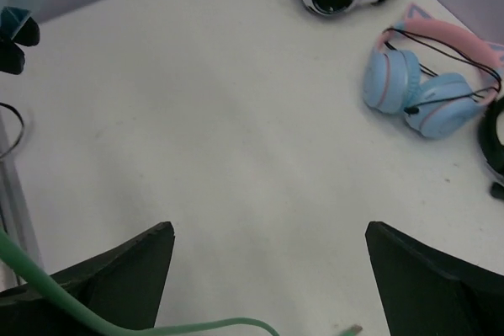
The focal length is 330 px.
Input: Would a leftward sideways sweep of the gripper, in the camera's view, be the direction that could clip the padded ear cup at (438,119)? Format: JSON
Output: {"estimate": "no"}
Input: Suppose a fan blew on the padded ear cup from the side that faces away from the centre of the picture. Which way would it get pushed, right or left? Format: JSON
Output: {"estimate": "left"}
